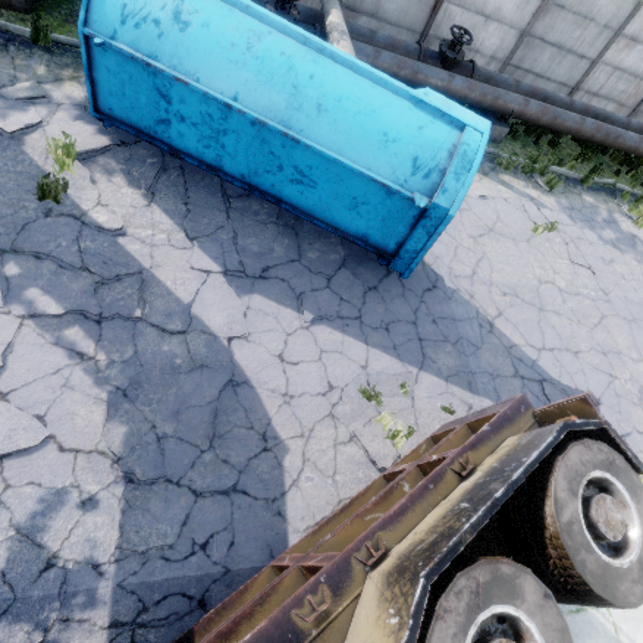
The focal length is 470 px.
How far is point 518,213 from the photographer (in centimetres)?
1092

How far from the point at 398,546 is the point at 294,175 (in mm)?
5320

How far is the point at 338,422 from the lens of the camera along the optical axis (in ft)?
21.4

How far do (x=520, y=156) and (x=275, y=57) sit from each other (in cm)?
893

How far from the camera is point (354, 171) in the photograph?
6.50 meters

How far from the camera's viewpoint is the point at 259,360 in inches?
264

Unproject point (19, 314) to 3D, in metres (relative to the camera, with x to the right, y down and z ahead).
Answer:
(-3.61, -0.10, 6.09)

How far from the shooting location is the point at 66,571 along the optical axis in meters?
4.88

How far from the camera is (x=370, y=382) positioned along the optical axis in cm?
698

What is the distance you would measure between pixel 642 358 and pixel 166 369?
30.3 feet

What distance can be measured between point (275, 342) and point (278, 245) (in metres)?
1.89

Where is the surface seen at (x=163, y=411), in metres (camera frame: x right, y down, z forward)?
(-1.87, 1.07, 5.95)

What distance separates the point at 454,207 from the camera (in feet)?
20.8

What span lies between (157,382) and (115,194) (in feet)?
10.9

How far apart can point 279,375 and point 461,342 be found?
334cm

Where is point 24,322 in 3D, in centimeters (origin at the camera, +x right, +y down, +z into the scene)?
(-354, -1, 606)

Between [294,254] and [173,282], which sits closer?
[173,282]

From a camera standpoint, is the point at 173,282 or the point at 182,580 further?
the point at 173,282

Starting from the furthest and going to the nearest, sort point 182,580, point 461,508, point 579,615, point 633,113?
point 633,113 > point 579,615 > point 182,580 > point 461,508

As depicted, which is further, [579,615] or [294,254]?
[294,254]

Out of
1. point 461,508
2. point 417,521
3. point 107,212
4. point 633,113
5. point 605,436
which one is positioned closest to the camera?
point 461,508

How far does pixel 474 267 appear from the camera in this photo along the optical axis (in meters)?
9.26

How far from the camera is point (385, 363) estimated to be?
7306 millimetres
